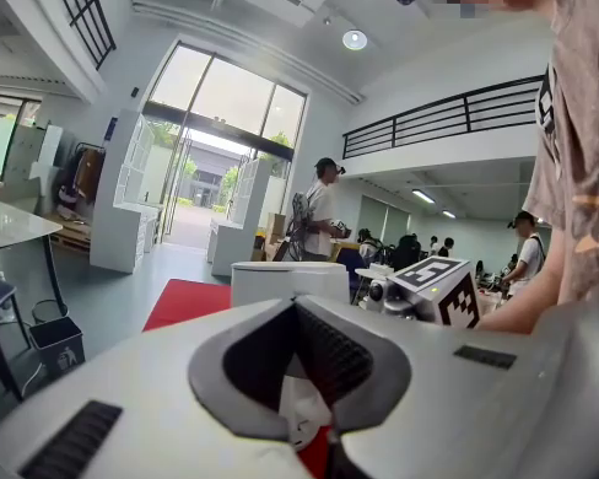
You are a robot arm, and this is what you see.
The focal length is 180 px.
Q: what is distance between pixel (374, 222) and pixel (362, 69)
Measure in cm.
A: about 418 cm
Q: what depth is pixel (362, 69) at
Measure in cm.
A: about 329 cm
Q: Can you tell how far pixel (359, 119) is from the camera (cm)?
A: about 367 cm
Q: Give me the depth of pixel (284, 165). Measure in cm.
A: about 365 cm
Q: What is the distance between the camera and pixel (219, 178) (cm)?
A: about 320 cm
Q: Check whether pixel (383, 215) lies at a greater depth than pixel (246, 77).
A: yes
Q: Roughly how far is pixel (383, 215) from pixel (359, 119) in the actual scene (cm)?
A: about 292 cm
Q: Could you estimate how far pixel (374, 222) is from the camera (cm)?
A: about 528 cm
